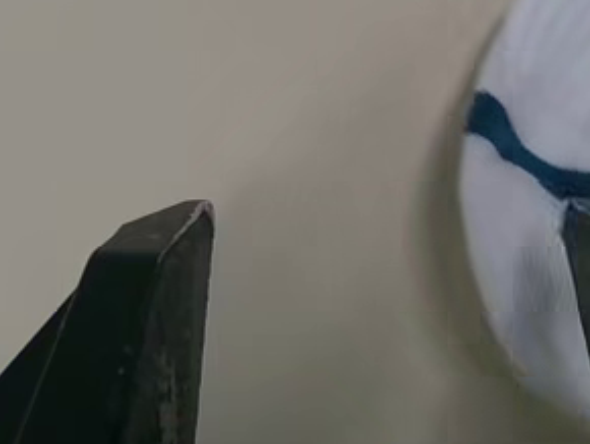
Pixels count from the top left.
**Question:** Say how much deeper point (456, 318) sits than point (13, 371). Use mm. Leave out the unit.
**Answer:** 50

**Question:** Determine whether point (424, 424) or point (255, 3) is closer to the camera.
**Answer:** point (424, 424)

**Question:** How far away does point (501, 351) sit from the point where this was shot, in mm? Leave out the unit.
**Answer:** 115

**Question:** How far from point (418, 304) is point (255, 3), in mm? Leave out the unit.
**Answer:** 66

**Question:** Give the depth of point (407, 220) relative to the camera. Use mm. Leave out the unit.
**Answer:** 125

